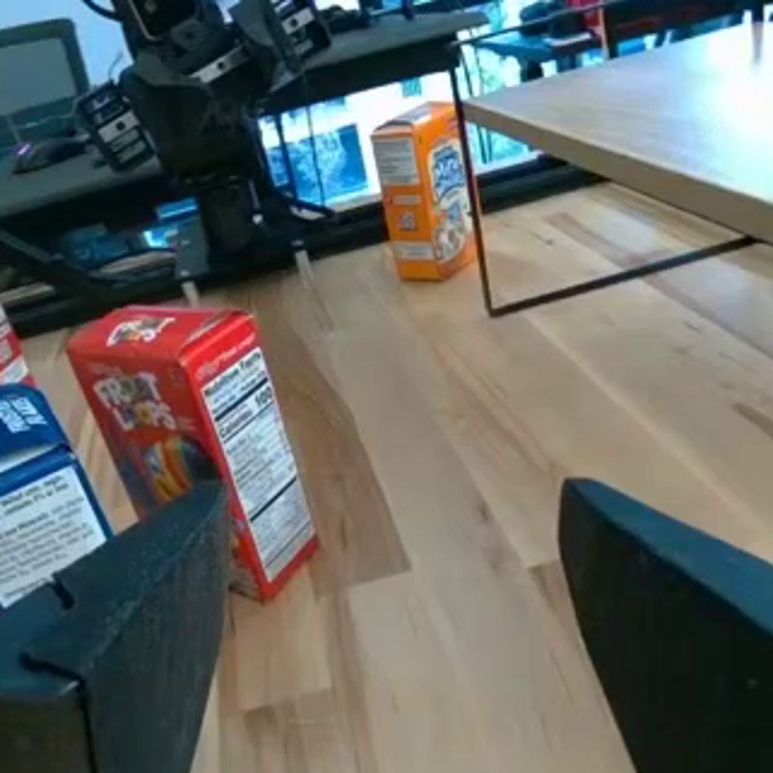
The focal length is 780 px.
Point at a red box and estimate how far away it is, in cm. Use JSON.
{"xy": [167, 362], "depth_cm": 29.0}
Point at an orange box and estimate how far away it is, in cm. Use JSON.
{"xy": [420, 162], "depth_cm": 58.2}
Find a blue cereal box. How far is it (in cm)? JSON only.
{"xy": [22, 511], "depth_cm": 23.5}
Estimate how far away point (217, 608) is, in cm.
9.7
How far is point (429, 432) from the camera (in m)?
0.434
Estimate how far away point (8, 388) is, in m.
0.281
